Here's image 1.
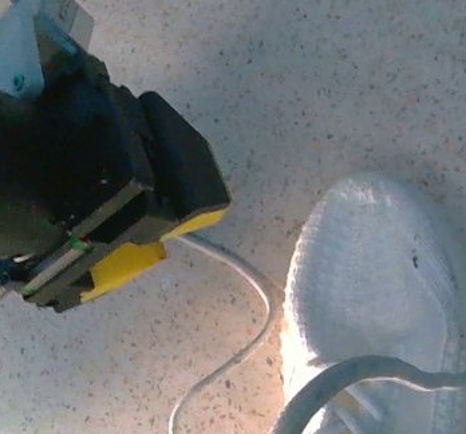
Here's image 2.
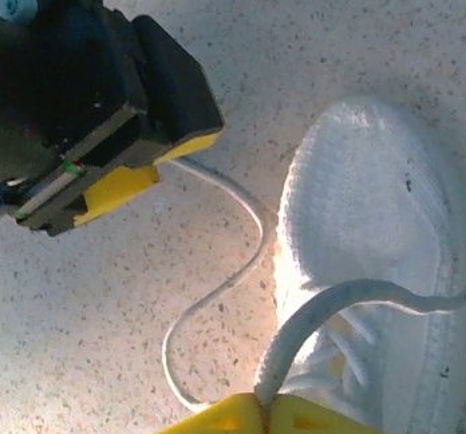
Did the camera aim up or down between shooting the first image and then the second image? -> down
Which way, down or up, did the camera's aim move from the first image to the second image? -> down
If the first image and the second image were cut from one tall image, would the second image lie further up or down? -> down
